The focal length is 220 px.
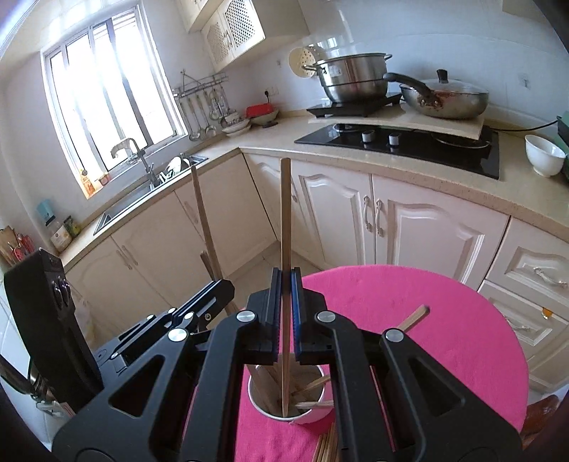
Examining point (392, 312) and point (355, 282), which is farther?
point (355, 282)

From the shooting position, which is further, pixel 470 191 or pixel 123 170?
pixel 123 170

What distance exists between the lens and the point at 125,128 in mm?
1211

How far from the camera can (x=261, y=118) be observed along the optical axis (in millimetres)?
1499

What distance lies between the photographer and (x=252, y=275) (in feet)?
4.712

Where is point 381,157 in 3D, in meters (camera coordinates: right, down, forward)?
(0.262, -0.171, 0.554)

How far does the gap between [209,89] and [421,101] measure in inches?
59.24

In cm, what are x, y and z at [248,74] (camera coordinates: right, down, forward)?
(-31.5, -119.3, 151.2)

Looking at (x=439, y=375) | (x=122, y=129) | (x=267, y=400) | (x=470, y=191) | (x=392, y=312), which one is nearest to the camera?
(x=439, y=375)

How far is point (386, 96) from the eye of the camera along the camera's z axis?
70.1cm

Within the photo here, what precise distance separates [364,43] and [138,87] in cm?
156.3

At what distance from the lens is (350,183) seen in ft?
2.204

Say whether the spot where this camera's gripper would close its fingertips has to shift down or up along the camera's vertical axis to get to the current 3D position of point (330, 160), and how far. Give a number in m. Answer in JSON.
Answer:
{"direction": "up", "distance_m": 0.224}

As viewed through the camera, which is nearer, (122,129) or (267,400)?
(267,400)

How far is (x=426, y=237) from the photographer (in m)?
0.527

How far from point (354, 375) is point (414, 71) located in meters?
1.096

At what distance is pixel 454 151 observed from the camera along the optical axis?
1.515ft

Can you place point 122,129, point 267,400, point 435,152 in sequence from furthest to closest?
point 122,129
point 435,152
point 267,400

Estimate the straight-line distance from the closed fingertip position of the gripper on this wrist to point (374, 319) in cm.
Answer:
25.1

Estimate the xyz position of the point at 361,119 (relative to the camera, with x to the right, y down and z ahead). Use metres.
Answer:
(0.242, -0.320, 0.629)

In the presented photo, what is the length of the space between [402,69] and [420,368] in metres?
1.110

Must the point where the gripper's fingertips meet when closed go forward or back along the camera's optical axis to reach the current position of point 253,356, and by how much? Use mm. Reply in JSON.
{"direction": "back", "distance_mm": 61}

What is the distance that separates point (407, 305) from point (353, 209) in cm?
47.2

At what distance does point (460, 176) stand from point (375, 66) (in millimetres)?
500

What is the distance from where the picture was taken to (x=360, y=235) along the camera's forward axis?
78.0 centimetres

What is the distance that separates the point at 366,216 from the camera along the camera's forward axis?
680 millimetres

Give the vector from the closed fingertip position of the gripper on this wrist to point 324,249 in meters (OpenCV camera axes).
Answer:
(0.191, 0.117, 0.959)
